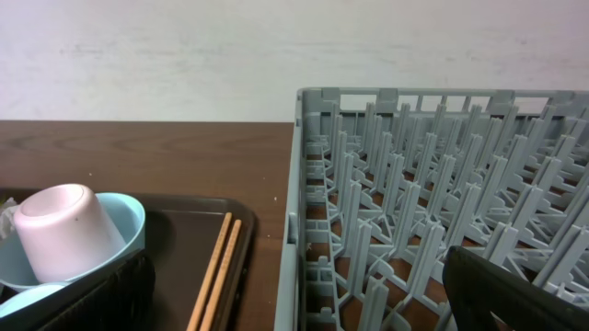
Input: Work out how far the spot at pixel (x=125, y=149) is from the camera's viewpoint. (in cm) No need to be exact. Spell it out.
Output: fifty-two centimetres
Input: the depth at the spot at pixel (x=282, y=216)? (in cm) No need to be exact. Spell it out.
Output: thirty-seven centimetres
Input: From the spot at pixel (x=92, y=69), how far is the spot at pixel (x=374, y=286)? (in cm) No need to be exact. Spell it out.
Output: sixty-four centimetres
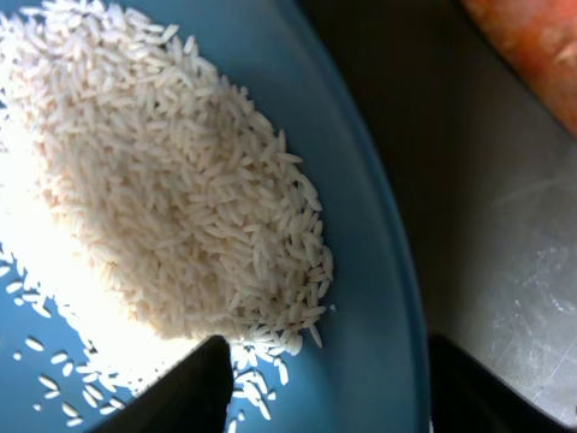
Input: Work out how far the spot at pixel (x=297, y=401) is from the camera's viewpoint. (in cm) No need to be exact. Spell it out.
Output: eleven centimetres
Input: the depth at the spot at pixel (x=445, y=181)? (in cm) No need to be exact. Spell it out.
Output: nine centimetres
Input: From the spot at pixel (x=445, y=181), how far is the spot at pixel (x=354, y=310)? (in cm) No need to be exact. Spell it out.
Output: four centimetres
